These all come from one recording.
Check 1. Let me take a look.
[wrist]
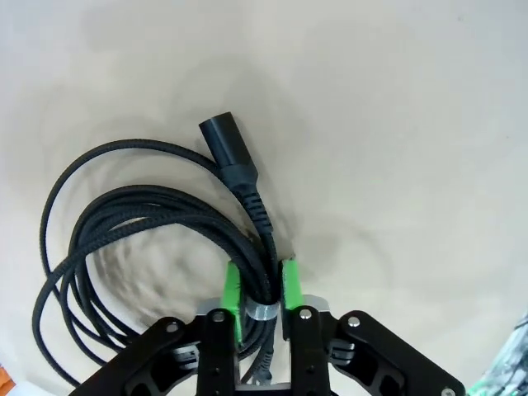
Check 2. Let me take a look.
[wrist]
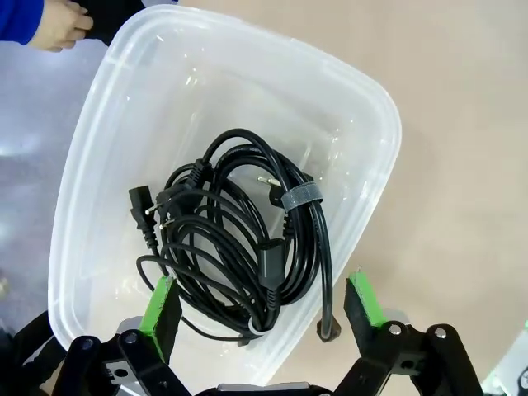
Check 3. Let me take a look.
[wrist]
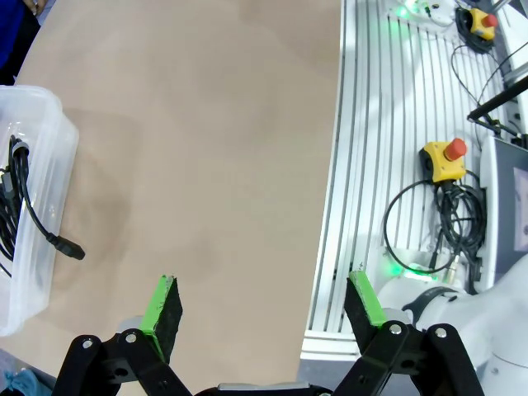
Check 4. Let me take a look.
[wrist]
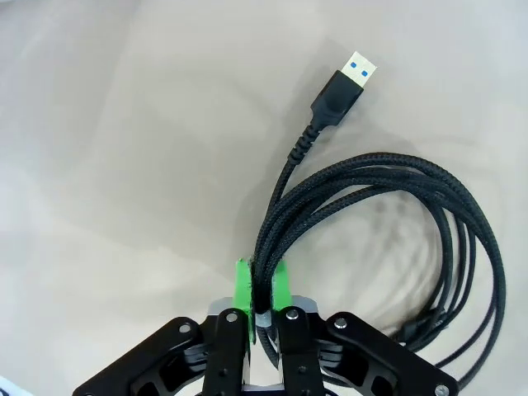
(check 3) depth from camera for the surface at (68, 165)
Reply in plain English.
I'd estimate 372 mm.
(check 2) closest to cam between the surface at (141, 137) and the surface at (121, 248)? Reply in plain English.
That's the surface at (141, 137).
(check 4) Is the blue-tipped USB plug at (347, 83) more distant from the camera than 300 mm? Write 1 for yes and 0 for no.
0
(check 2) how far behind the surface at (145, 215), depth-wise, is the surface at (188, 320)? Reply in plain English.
The surface at (188, 320) is 44 mm farther back.
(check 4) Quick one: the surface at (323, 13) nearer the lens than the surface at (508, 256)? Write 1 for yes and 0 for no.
1
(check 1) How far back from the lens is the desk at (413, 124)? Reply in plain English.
It's about 122 mm away.
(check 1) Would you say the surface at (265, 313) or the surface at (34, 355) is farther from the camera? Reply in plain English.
The surface at (34, 355) is further.
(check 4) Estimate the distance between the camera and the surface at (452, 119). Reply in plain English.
Around 135 mm.
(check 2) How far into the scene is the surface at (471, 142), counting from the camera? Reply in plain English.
Around 260 mm.
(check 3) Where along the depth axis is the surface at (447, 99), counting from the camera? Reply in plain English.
I'd say 611 mm.
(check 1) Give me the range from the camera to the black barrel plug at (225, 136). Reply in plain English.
118 mm, roughly.
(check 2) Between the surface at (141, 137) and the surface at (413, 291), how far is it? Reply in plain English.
331 mm or so.
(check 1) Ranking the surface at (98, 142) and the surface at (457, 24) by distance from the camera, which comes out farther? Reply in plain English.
The surface at (98, 142) is deeper.
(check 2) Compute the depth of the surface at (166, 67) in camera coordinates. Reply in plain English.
Roughly 233 mm.
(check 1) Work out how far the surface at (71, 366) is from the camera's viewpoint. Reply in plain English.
Depth: 223 mm.
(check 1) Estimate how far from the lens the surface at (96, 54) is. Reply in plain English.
I'd say 119 mm.
